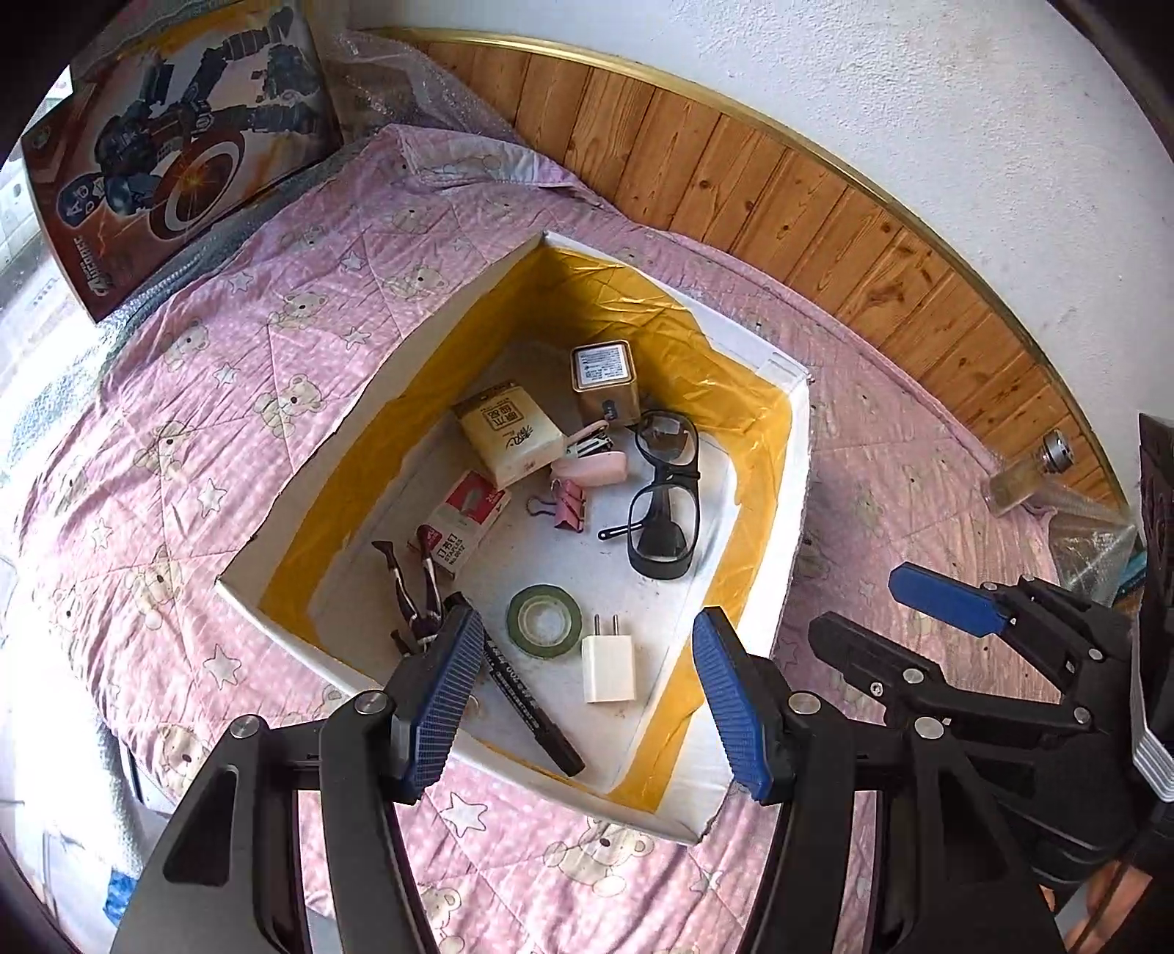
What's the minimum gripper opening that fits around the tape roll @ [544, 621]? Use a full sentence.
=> Width-wise, the tape roll @ [544, 621] comes in at 4.8 centimetres.
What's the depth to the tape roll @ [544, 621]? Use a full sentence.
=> From the viewpoint of this photo, the tape roll @ [544, 621] is 28.4 centimetres away.
